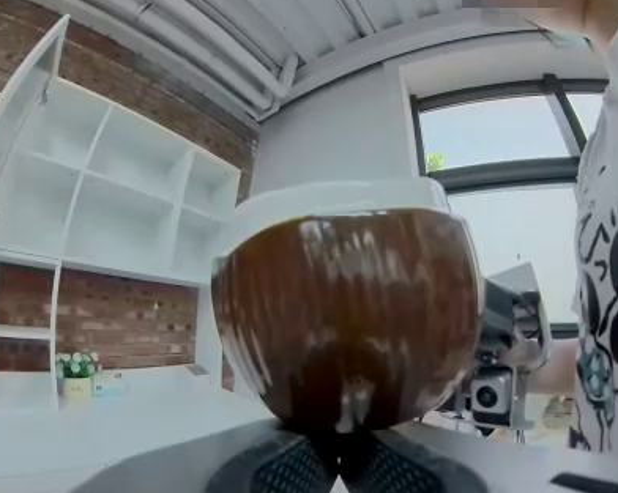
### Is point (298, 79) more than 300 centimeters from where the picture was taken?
no

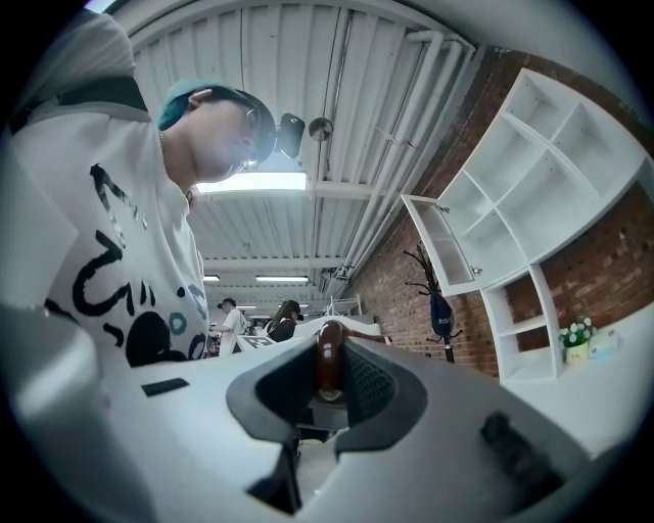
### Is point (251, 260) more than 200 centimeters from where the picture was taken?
yes

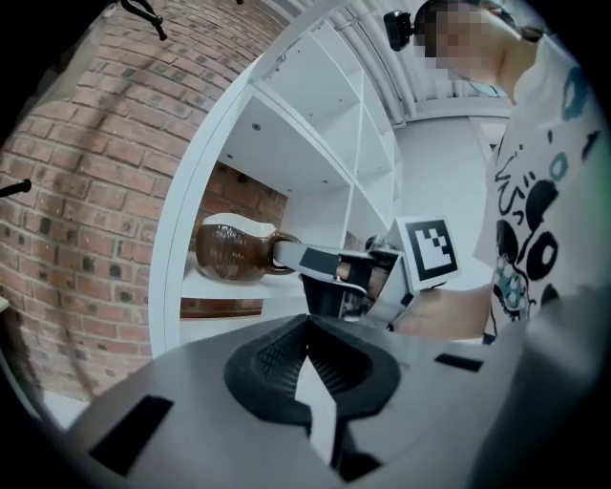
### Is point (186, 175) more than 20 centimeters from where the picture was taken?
no

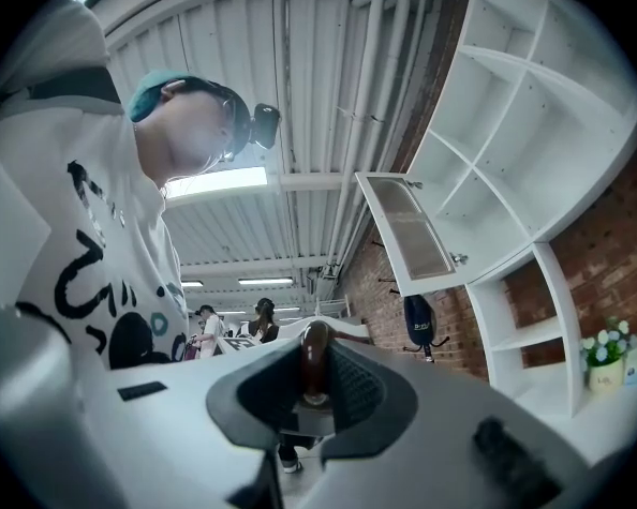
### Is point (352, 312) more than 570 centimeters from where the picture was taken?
no

